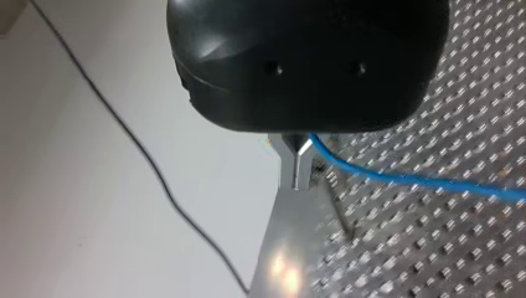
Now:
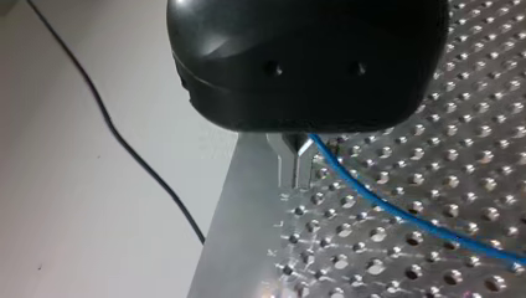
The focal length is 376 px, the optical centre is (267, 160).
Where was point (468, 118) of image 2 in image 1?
[461, 218]
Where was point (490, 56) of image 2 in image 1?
[488, 158]
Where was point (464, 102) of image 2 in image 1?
[460, 202]
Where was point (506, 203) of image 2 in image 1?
out of view
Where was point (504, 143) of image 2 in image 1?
[487, 247]
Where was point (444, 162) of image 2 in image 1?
[438, 257]
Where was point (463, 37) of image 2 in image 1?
[467, 136]
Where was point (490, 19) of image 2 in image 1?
[493, 119]
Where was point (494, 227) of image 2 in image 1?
out of view
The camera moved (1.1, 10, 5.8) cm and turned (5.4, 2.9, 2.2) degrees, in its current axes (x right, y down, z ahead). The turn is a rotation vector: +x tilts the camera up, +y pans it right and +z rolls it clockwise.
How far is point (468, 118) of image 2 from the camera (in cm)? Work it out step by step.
In image 1: (461, 218)
Lens distortion: small
Without the rotation = (461, 218) rotated by (-5.4, -2.9, -2.2) degrees = (443, 246)
Disparity in y = 246 - 118 = 128 px
Pixels from centre = 246 - 160 = 86 px
Depth = (focal length * move down - pixels from centre * move ahead) / disparity = (376 * 10 - 86 * 5.8) / 128 = (3760 - 498.8) / 128 = 3261.2 / 128 = 25.5 cm
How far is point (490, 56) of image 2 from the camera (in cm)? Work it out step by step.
In image 1: (488, 158)
Lens distortion: small
Without the rotation = (488, 158) rotated by (-5.4, -2.9, -2.2) degrees = (464, 185)
Disparity in y = 185 - 56 = 129 px
Pixels from centre = 185 - 160 = 25 px
Depth = (focal length * move down - pixels from centre * move ahead) / disparity = (376 * 10 - 25 * 5.8) / 129 = (3760 - 145) / 129 = 3615 / 129 = 28.0 cm
